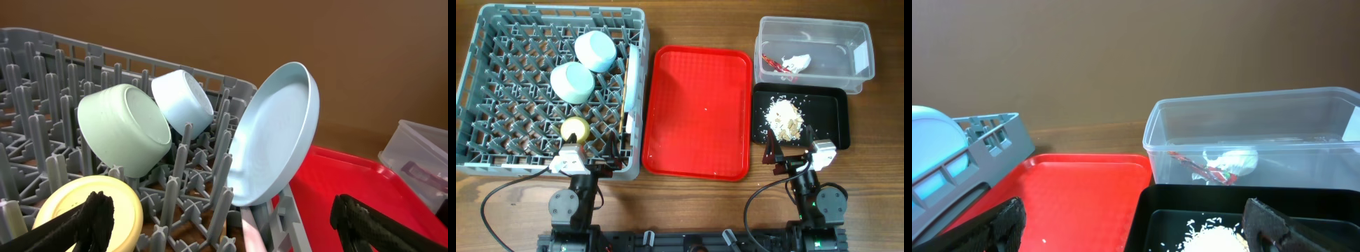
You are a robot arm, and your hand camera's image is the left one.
To grab the green bowl at (123, 129), do I steer left or right? Left.
Please estimate how far the green bowl at (123, 129) lies ahead of the gripper tips along its pointing axis. [m] 0.133 metres.
